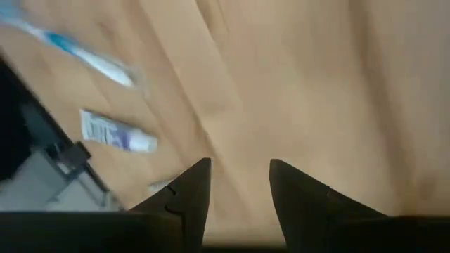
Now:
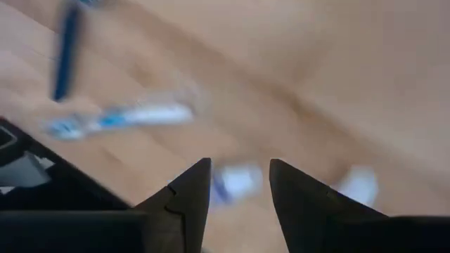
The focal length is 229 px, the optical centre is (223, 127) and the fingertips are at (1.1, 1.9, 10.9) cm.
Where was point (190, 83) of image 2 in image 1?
[140, 66]
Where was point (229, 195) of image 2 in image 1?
[131, 147]
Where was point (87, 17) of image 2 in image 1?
out of view
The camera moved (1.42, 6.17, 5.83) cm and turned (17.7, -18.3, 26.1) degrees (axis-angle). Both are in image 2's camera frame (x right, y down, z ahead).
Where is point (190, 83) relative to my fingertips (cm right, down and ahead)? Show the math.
Match in image 1: (140, 66)
Lens distortion: small
Corrected for the turn = (140, 66) rotated by (-17.7, 18.3, -26.1) degrees = (214, 161)
Disparity in y = 161 - 83 = 78 px
Pixels from centre = 161 - 127 = 34 px
Depth = (focal length * move down - pixels from centre * move ahead) / disparity = (229 * 6.17 - 34 * 5.83) / 78 = (1412.93 - 198.22) / 78 = 1214.71 / 78 = 15.6 cm
Right of the camera = (x - centre x) * depth / focal length = (190 - 223) * 15.6 / 229 = -2.2 cm
Down from the camera = (y - centre y) * depth / focal length = (83 - 127) * 15.6 / 229 = -3.0 cm
Offset = (right, down, depth) - fingertips = (-2.2, -3.0, 15.6) - (1.1, 1.9, 10.9) = (-3.3, -4.9, 4.7) cm
Between the fingers? no
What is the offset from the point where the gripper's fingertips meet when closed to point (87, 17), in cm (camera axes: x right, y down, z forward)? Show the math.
Match in image 1: out of view, so can't triangulate
Depth: about 16.5 cm
Right of the camera: about -9.9 cm
Down from the camera: about -8.1 cm
Offset = (right, down, depth) - fingertips = (-9.9, -8.1, 16.5) - (1.1, 1.9, 10.9) = (-11.0, -10.0, 5.6) cm
Between the fingers? no
